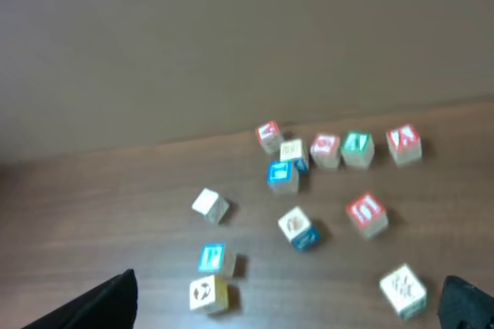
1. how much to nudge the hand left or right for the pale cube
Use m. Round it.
right: 0.10
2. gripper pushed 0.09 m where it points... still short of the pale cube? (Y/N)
Y
